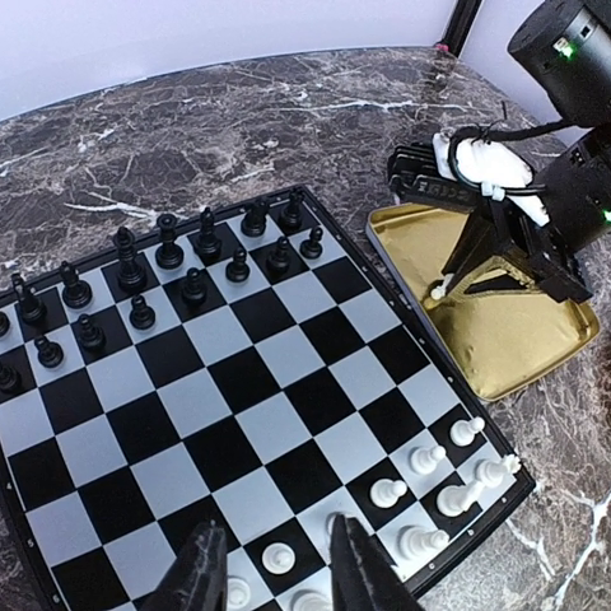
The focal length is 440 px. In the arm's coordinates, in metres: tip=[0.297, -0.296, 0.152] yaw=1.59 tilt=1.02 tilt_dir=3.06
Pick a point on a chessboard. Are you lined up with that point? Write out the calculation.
Chessboard: at (222, 368)
Going straight down, the gripper lands at: (239, 554)
Error right in the picture ≈ -0.011 m
Error up in the picture ≈ 0.102 m
Picture right, in the arm's axes = (cos(yaw), sin(yaw)) = (cos(1.59), sin(1.59)) = (-0.019, 1.000)
Picture up, in the arm's axes = (-sin(yaw), cos(yaw)) = (-1.000, -0.019)
Move = error right × picture right + error up × picture up = -0.011 × (-0.019, 1.000) + 0.102 × (-1.000, -0.019) = (-0.102, -0.013) m
Goal = tip + move = (0.297, -0.296) + (-0.102, -0.013) = (0.195, -0.309) m
Distance to move = √((-0.102)² + (-0.013)²) = 0.103 m
Lined up (within 0.02 m)? 0.103 ≥ 0.02, so no
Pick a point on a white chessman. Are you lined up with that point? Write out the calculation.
White chessman: at (416, 541)
Going straight down, the gripper lands at: (239, 554)
Error right in the picture ≈ 0.094 m
Error up in the picture ≈ 0.001 m
Picture right, in the arm's axes = (cos(yaw), sin(yaw)) = (cos(1.59), sin(1.59)) = (-0.019, 1.000)
Picture up, in the arm's axes = (-sin(yaw), cos(yaw)) = (-1.000, -0.019)
Move = error right × picture right + error up × picture up = 0.094 × (-0.019, 1.000) + 0.001 × (-1.000, -0.019) = (-0.003, 0.094) m
Goal = tip + move = (0.297, -0.296) + (-0.003, 0.094) = (0.294, -0.202) m
Distance to move = √((-0.003)² + 0.094²) = 0.094 m
Lined up (within 0.02 m)? 0.094 ≥ 0.02, so no
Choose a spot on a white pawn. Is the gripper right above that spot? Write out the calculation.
White pawn: at (465, 429)
Going straight down, the gripper lands at: (239, 554)
Error right in the picture ≈ 0.132 m
Error up in the picture ≈ 0.063 m
Picture right, in the arm's axes = (cos(yaw), sin(yaw)) = (cos(1.59), sin(1.59)) = (-0.019, 1.000)
Picture up, in the arm's axes = (-sin(yaw), cos(yaw)) = (-1.000, -0.019)
Move = error right × picture right + error up × picture up = 0.132 × (-0.019, 1.000) + 0.063 × (-1.000, -0.019) = (-0.066, 0.131) m
Goal = tip + move = (0.297, -0.296) + (-0.066, 0.131) = (0.231, -0.165) m
Distance to move = √((-0.066)² + 0.131²) = 0.147 m
Lined up (within 0.02 m)? 0.147 ≥ 0.02, so no
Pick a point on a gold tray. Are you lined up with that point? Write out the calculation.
Gold tray: at (504, 340)
Going straight down, the gripper lands at: (239, 554)
Error right in the picture ≈ 0.200 m
Error up in the picture ≈ 0.139 m
Picture right, in the arm's axes = (cos(yaw), sin(yaw)) = (cos(1.59), sin(1.59)) = (-0.019, 1.000)
Picture up, in the arm's axes = (-sin(yaw), cos(yaw)) = (-1.000, -0.019)
Move = error right × picture right + error up × picture up = 0.200 × (-0.019, 1.000) + 0.139 × (-1.000, -0.019) = (-0.143, 0.197) m
Goal = tip + move = (0.297, -0.296) + (-0.143, 0.197) = (0.154, -0.099) m
Distance to move = √((-0.143)² + 0.197²) = 0.243 m
Lined up (within 0.02 m)? 0.243 ≥ 0.02, so no
